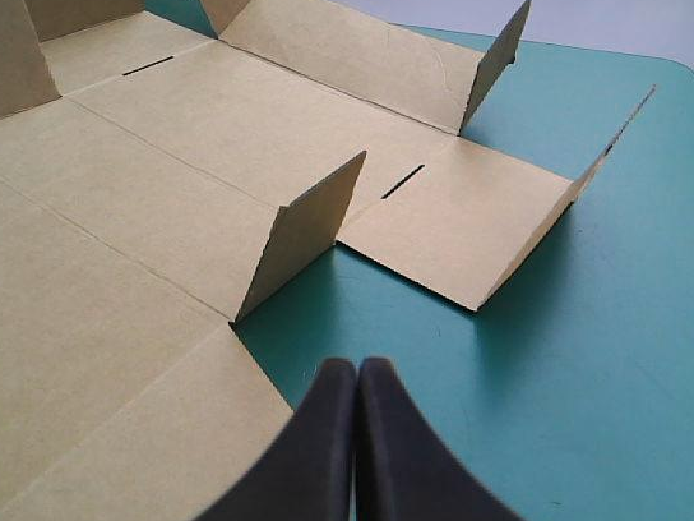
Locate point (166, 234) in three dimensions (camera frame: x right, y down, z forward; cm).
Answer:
(-11.5, -1.7, 40.4)

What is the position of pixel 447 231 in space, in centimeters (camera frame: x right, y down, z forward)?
(7.0, -2.0, 43.6)

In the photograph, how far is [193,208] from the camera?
16.80 inches

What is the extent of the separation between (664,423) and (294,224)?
22.1 cm

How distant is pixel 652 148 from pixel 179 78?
426mm

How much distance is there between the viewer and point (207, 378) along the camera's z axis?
0.33 meters

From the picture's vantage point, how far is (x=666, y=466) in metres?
0.32

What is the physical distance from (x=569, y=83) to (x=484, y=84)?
167mm

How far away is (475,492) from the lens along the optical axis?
77 mm

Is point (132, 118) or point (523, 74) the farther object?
point (523, 74)

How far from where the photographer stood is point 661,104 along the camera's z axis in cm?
63.2

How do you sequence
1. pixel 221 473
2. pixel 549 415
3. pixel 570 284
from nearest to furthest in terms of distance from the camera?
pixel 221 473, pixel 549 415, pixel 570 284

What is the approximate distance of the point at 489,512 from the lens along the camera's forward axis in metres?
0.07

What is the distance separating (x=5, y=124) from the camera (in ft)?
1.56

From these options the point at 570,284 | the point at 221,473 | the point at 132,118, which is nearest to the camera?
the point at 221,473

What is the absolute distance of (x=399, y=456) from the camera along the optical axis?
0.09 metres

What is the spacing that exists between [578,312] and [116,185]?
316 mm

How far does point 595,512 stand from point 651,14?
97.4 centimetres

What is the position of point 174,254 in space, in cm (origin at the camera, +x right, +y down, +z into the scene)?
(-10.7, -0.4, 39.0)

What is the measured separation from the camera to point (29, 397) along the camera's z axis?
1.000 ft

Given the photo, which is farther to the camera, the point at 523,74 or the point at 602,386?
the point at 523,74

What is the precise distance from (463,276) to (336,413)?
1.041 feet

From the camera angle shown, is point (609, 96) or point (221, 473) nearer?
point (221, 473)
